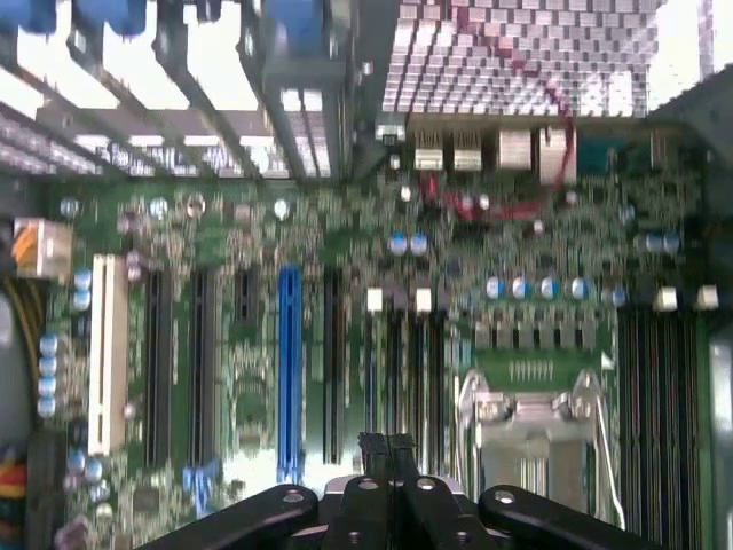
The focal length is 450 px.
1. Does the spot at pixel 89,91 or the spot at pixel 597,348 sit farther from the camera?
The spot at pixel 597,348
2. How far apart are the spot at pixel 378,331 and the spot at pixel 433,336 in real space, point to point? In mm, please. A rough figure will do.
26 mm
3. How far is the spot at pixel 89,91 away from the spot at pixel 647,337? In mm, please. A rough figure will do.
249 mm
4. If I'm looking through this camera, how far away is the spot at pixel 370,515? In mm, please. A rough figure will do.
86 mm
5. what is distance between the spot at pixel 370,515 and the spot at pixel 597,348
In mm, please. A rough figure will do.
176 mm
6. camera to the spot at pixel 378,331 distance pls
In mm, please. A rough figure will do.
214 mm
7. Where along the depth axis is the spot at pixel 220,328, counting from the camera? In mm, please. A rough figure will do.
213 mm
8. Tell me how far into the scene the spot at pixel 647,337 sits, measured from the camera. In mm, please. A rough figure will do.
219 mm
